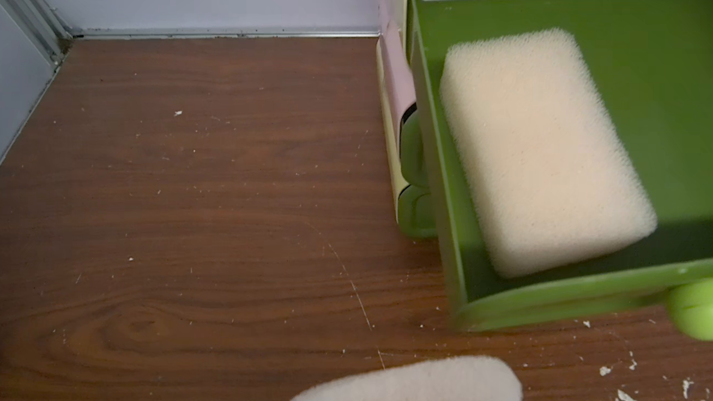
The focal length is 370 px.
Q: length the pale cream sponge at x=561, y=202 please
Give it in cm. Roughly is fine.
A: 11 centimetres
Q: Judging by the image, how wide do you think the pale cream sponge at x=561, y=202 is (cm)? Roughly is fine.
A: 7 centimetres
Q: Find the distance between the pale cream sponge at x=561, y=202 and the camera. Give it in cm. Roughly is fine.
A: 16 centimetres
